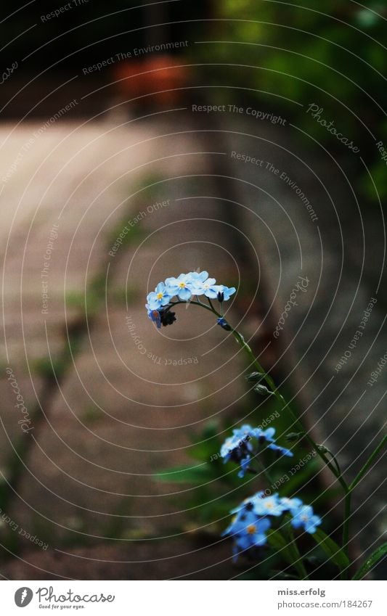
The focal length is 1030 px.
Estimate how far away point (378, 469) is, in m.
0.478
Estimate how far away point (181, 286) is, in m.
0.334
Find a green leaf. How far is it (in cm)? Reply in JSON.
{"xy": [331, 549], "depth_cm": 35.8}
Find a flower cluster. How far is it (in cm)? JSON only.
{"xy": [263, 517], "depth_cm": 35.1}
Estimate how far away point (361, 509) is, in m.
0.458
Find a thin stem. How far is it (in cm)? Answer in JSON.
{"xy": [274, 391], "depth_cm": 34.3}
